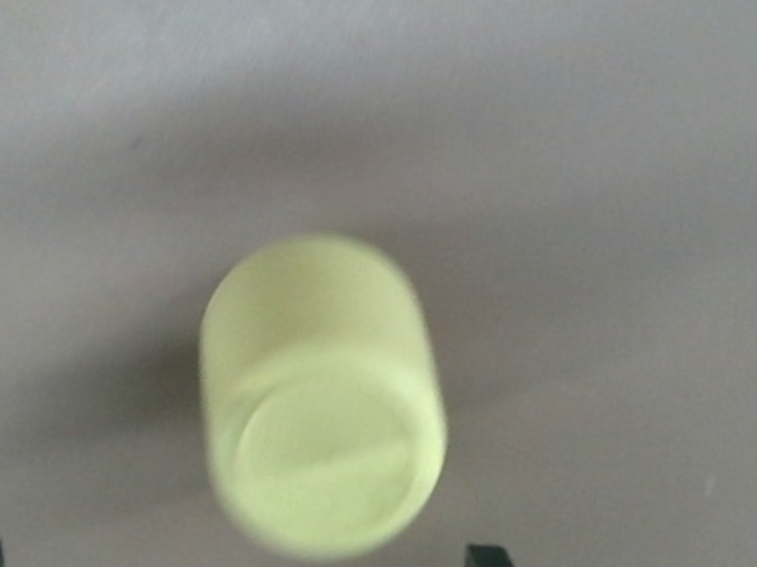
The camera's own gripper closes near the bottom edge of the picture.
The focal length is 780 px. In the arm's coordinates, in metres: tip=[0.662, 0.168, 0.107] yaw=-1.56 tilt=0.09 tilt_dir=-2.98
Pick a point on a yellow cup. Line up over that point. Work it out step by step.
Yellow cup: pixel (321, 394)
Where the gripper would land: (245, 511)
Offset right in the picture ≈ 0.017 m
Offset up in the picture ≈ 0.029 m
Picture right, in the arm's axes = (cos(yaw), sin(yaw)) = (cos(-1.56), sin(-1.56)) = (0.011, -1.000)
Picture up, in the arm's axes = (-sin(yaw), cos(yaw)) = (1.000, 0.011)
Move = offset right × picture right + offset up × picture up = 0.017 × (0.011, -1.000) + 0.029 × (1.000, 0.011) = (0.029, -0.017) m
Goal = tip + move = (0.662, 0.168) + (0.029, -0.017) = (0.691, 0.151) m
Distance to move = √(0.029² + (-0.017)²) = 0.034 m
Lined up to begin with (within 0.02 m)? 0.034 ≥ 0.02, so no
